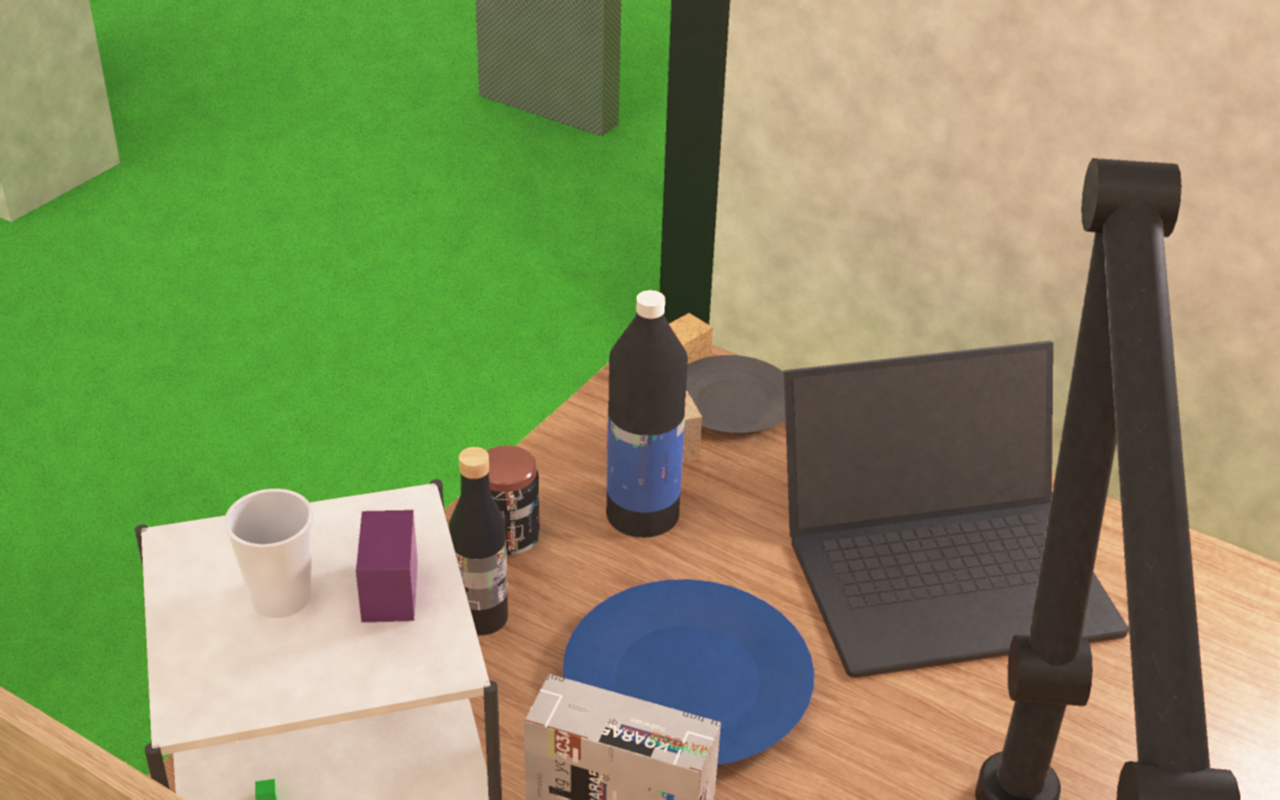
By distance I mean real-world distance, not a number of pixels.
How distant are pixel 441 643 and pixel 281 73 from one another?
362.9 cm

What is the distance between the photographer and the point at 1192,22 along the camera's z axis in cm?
183.2

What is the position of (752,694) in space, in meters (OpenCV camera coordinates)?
(0.119, 0.312, 1.725)

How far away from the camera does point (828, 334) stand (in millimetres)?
2354

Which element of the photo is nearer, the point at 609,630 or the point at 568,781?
the point at 568,781

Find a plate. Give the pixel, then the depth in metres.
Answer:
[736,393], 2.140 metres

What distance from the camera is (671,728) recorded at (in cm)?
140.5

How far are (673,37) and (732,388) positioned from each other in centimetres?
122.8

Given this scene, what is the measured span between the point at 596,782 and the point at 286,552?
34.2 centimetres

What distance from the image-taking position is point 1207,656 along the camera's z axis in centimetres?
179.2

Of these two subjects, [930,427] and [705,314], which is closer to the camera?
[930,427]

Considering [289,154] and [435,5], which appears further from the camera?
[435,5]

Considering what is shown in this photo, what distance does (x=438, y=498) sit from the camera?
149.8cm

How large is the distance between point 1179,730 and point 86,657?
2.26m

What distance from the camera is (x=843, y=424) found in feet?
6.19

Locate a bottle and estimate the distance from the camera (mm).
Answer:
(646,423), 1814 mm

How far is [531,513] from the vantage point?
1.86m

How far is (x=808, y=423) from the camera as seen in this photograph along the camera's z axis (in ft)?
6.16

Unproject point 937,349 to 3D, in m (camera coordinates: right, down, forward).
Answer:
(0.414, -0.070, 2.261)
